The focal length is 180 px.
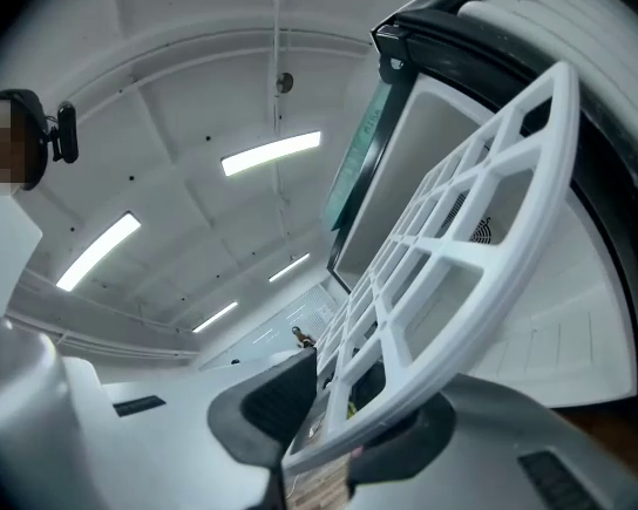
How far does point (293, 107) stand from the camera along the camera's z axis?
7.124ft

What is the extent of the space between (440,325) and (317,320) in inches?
195.59

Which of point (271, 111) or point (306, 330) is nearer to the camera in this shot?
point (271, 111)

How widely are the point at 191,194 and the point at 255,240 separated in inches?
79.80

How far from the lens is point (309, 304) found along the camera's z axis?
5.263 m

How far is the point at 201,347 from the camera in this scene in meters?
4.285

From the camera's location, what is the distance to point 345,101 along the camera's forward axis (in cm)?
247.4

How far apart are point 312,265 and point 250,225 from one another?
2823mm

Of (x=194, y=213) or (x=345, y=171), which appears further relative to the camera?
(x=194, y=213)

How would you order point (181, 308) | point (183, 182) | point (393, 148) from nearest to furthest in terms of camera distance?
point (393, 148), point (183, 182), point (181, 308)

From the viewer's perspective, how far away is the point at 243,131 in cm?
211.1

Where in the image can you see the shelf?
[455, 252]

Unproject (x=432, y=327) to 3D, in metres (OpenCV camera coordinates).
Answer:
(0.263, 0.171, 0.348)

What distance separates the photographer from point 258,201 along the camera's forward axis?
3347 mm

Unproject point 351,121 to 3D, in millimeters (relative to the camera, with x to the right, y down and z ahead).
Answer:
(549, -2461, 2785)

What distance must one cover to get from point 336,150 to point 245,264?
357.5 cm

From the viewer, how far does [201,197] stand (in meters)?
2.461

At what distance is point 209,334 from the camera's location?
451.2 centimetres
